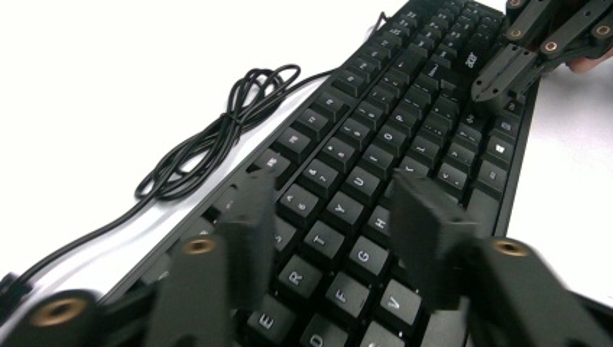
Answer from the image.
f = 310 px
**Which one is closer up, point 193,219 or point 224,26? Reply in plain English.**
The closer one is point 193,219.

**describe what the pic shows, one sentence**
A black Acer keyboard with its cable bundled beside it lies on a white surface, with dark gripper fingers in the foreground and another dark gripper reaching in at the upper right.

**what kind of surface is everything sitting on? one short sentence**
Everything is sitting on a plain white surface.

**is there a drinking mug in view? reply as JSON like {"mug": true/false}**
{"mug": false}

